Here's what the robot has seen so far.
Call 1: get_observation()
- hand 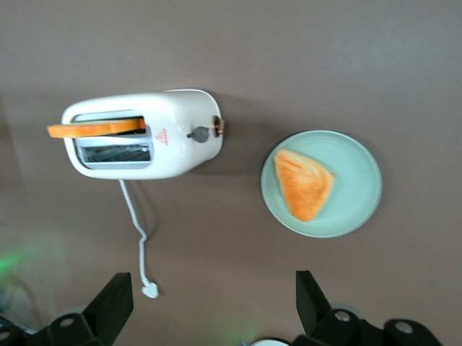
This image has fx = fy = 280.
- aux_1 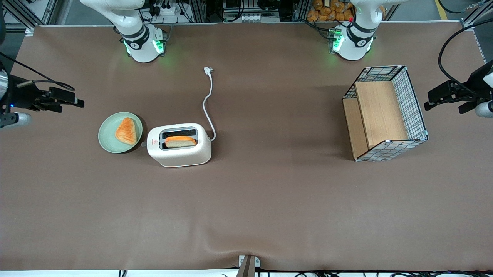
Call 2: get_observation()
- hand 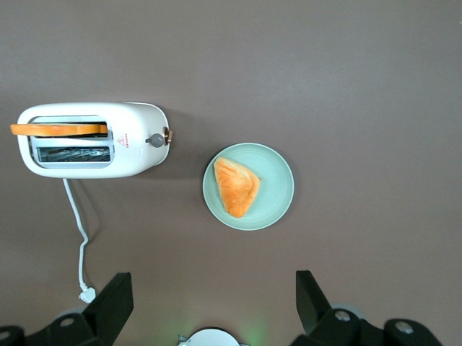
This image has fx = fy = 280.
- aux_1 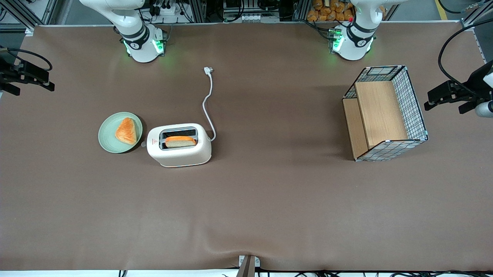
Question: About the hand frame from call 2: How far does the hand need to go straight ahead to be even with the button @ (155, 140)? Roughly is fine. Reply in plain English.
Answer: About 13 inches.

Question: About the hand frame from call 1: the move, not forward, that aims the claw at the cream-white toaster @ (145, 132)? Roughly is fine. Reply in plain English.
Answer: Correction is 5 inches to the left and 3 inches up.

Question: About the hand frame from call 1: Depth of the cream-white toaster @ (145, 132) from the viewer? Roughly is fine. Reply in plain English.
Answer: Looks like 16 inches.

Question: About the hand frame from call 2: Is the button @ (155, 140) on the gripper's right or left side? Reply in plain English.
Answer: Left, I think.

